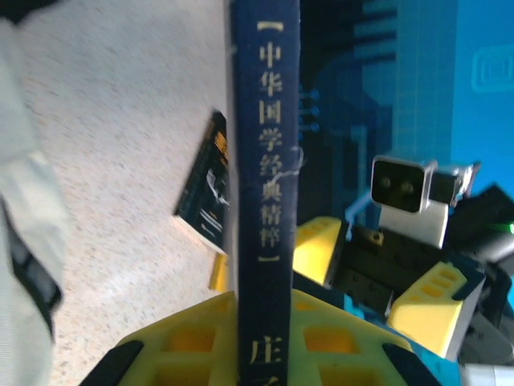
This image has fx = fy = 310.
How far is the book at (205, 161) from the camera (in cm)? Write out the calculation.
Real size ≈ 21.4 cm
Opposite edges: (197, 235), (212, 112)
Size in pixels = √((212 - 197)² + (235 - 112)²) = 124 px
Depth = focal length × real size / size in pixels = 310 × 21.4 / 124 = 53.5 cm
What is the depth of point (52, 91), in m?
0.287
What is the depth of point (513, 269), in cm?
27.1
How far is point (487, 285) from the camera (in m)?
0.281
